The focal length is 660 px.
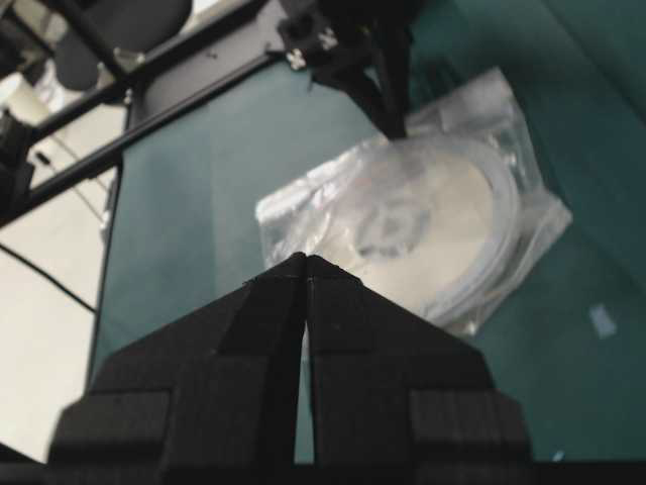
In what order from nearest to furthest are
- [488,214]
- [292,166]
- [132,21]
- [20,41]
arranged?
[488,214]
[292,166]
[132,21]
[20,41]

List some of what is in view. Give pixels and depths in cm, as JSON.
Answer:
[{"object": "bag", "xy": [504, 112], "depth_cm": 48.4}]

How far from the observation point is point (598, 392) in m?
0.33

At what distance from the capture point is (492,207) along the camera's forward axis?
0.43 meters

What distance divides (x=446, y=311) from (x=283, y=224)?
17.9 cm

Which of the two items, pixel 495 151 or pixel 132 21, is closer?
pixel 495 151

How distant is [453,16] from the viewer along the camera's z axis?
59.8 centimetres

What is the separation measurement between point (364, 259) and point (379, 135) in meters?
0.13

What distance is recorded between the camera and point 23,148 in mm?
850

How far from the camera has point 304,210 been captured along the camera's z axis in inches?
20.91

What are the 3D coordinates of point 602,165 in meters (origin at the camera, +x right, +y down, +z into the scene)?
(0.180, -0.055, 0.415)

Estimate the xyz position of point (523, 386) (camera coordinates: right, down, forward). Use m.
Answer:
(0.110, 0.072, 0.351)

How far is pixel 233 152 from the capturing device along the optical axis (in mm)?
642

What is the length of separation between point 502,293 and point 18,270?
53.9 centimetres

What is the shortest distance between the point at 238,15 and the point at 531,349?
2.070ft

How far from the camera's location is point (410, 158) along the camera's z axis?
1.655 ft

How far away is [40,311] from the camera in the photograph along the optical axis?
2.095 feet

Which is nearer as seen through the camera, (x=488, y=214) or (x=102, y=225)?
(x=488, y=214)
